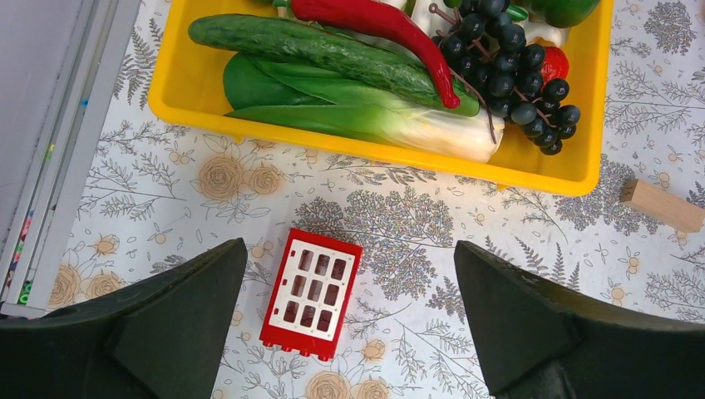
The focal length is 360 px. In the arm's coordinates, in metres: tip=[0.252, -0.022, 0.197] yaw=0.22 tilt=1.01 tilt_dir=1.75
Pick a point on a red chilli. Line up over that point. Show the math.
Red chilli: at (383, 28)
Where the gripper would land: (337, 250)
Gap right in the picture ≈ 0.031 m
Gap up in the picture ≈ 0.164 m
Picture right, in the arm's axes = (cos(yaw), sin(yaw)) = (cos(0.22), sin(0.22)) = (0.976, 0.218)
Picture up, in the arm's axes = (-sin(yaw), cos(yaw)) = (-0.218, 0.976)
Move = gap right × picture right + gap up × picture up = 0.031 × (0.976, 0.218) + 0.164 × (-0.218, 0.976) = (-0.005, 0.167) m
Goal = tip + move = (0.252, -0.022) + (-0.005, 0.167) = (0.247, 0.145) m
Length of the move = √((-0.005)² + 0.167²) = 0.167 m
Lined up before moving (within 0.02 m)? 0.167 ≥ 0.02, so no
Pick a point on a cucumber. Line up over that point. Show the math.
Cucumber: at (332, 51)
Where the gripper would land: (337, 250)
Gap right in the picture ≈ -0.007 m
Gap up in the picture ≈ 0.142 m
Picture right, in the arm's axes = (cos(yaw), sin(yaw)) = (cos(0.22), sin(0.22)) = (0.976, 0.218)
Picture up, in the arm's axes = (-sin(yaw), cos(yaw)) = (-0.218, 0.976)
Move = gap right × picture right + gap up × picture up = -0.007 × (0.976, 0.218) + 0.142 × (-0.218, 0.976) = (-0.038, 0.137) m
Goal = tip + move = (0.252, -0.022) + (-0.038, 0.137) = (0.214, 0.115) m
Length of the move = √((-0.038)² + 0.137²) = 0.142 m
Lined up before moving (within 0.02 m)? 0.142 ≥ 0.02, so no
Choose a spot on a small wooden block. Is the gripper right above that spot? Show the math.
Small wooden block: at (661, 205)
Where the gripper would land: (337, 250)
Gap right in the picture ≈ 0.318 m
Gap up in the picture ≈ 0.045 m
Picture right, in the arm's axes = (cos(yaw), sin(yaw)) = (cos(0.22), sin(0.22)) = (0.976, 0.218)
Picture up, in the arm's axes = (-sin(yaw), cos(yaw)) = (-0.218, 0.976)
Move = gap right × picture right + gap up × picture up = 0.318 × (0.976, 0.218) + 0.045 × (-0.218, 0.976) = (0.301, 0.113) m
Goal = tip + move = (0.252, -0.022) + (0.301, 0.113) = (0.553, 0.091) m
Length of the move = √(0.301² + 0.113²) = 0.322 m
Lined up (within 0.02 m)? 0.322 ≥ 0.02, so no
